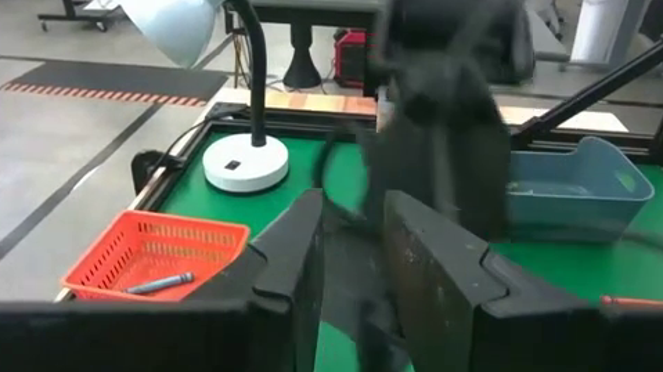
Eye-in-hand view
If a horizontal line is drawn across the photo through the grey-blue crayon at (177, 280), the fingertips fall above it.
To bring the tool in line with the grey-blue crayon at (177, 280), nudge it left.
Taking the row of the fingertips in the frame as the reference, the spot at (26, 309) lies below it.
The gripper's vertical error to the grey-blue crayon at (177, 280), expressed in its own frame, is 26 centimetres down.
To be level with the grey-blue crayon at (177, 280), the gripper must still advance 30 centimetres.
